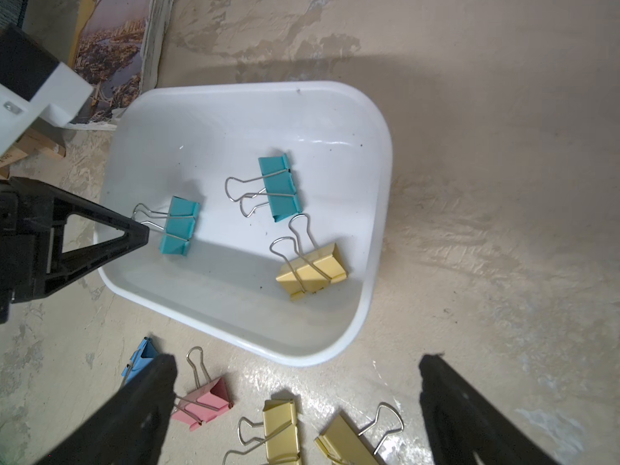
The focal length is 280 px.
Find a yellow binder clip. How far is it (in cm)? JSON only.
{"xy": [317, 270], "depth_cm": 21.3}
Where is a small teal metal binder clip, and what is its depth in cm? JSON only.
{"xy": [283, 202], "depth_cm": 24.1}
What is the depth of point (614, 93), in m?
0.172
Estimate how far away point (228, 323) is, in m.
0.199
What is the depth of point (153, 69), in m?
0.336
